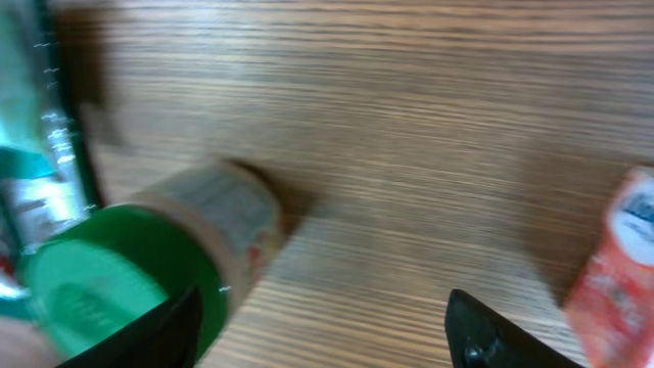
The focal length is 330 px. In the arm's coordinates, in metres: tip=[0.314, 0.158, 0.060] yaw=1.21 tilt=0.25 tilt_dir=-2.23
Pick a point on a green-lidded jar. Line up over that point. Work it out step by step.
Green-lidded jar: at (191, 235)
Going straight down, the gripper lands at: (359, 205)
Gap right in the picture: about -0.048 m
Gap up in the picture: about 0.011 m, ignoring height (the point only appears below the landing spot because of the viewpoint)
Picture right, in the arm's axes = (cos(yaw), sin(yaw)) = (cos(1.21), sin(1.21)) = (0.353, 0.936)
Picture up, in the arm's axes = (-sin(yaw), cos(yaw)) = (-0.936, 0.353)
Move = gap right * picture right + gap up * picture up = -0.048 * (0.353, 0.936) + 0.011 * (-0.936, 0.353) = (-0.027, -0.041) m
New position = tip + move = (0.314, 0.158) + (-0.027, -0.041) = (0.287, 0.117) m
Distance to move = sqrt((-0.027)^2 + (-0.041)^2) = 0.049 m
Lined up to begin with (within 0.02 m)? 0.049 >= 0.02, so no
